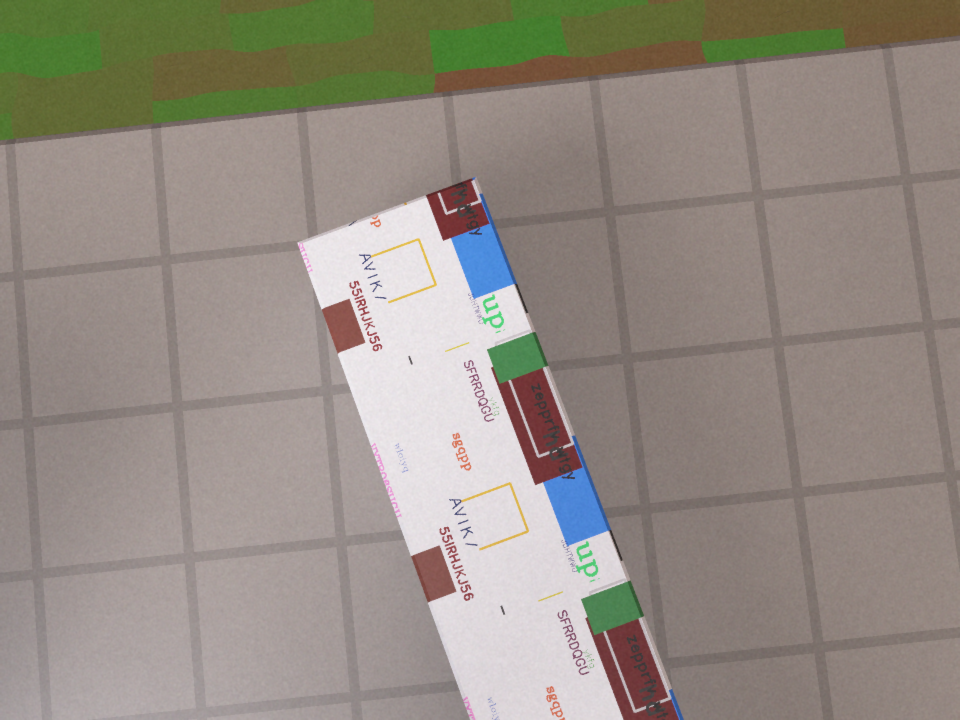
1. Going by depth from the camera, is the point at (159, 50) the nearer one relative to the point at (551, 429)? True or false?
false
2. distance from the point at (159, 50) to the point at (434, 552), in mm? A rough figure will do. Write numbers in words.
one thousand sixty-seven millimetres
3. Tell me the distance between the camera and the point at (434, 552). Report lengths in mm. A rough figure will do. Write numbers in words.
three hundred forty-seven millimetres
4. Could you estimate how far the point at (537, 558) is from the camera, in mm? A rough figure will do. Write numbers in words.
three hundred forty-six millimetres
5. How far into the scene is the point at (562, 503), counting from the camera, in mm? A rough figure will do. Write numbers in words.
three hundred forty-eight millimetres
